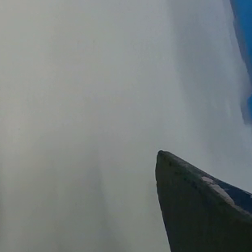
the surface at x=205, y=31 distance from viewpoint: 27.9 cm
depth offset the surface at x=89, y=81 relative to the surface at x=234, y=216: 14.9 cm
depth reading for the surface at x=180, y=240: 12.7 cm
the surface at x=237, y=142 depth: 23.7 cm
